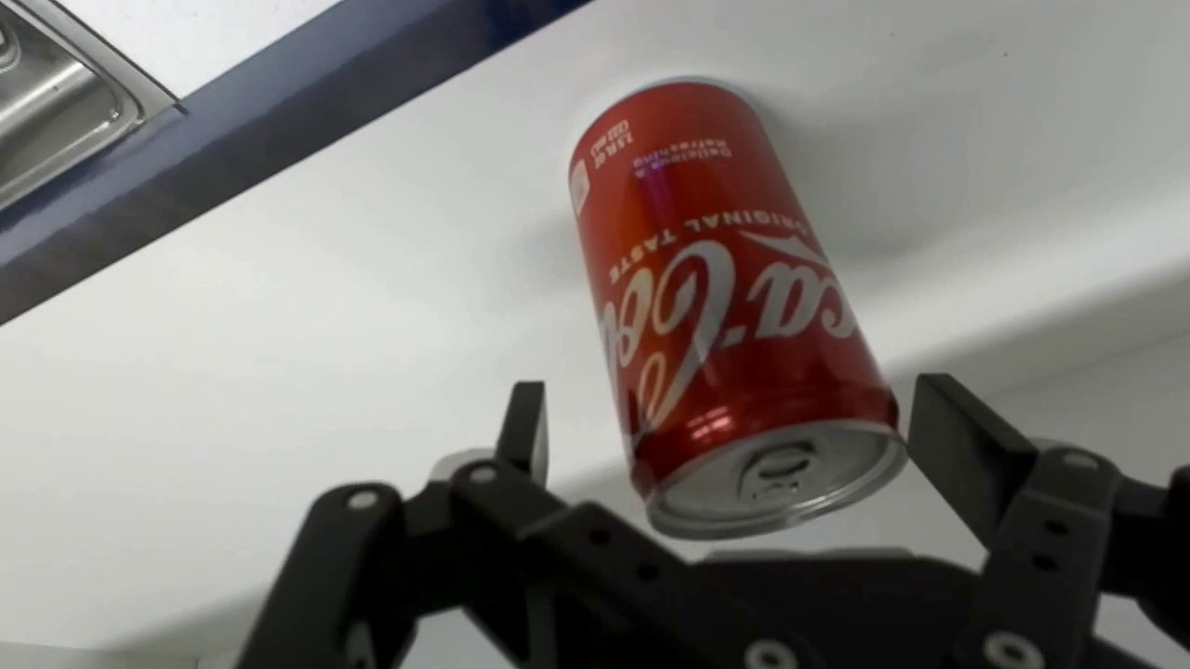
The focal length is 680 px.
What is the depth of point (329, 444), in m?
0.291
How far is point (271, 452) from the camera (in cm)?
28.8
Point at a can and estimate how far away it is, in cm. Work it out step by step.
Location: (716, 269)
Edge pixels: (600, 333), (837, 280)
Apparent size = sqrt((837 - 600)^2 + (333 - 280)^2) = 243 px
Real size: about 5.7 cm
Depth = focal length * real size / apparent size = 680 * 5.7 / 243 = 16.0 cm
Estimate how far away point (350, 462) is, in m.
0.308
